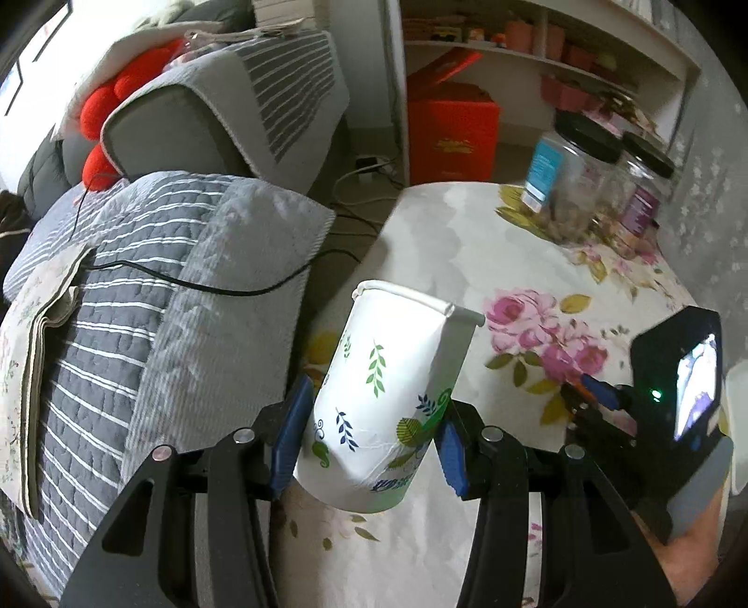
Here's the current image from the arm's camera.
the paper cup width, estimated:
41mm
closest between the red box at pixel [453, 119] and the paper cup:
the paper cup
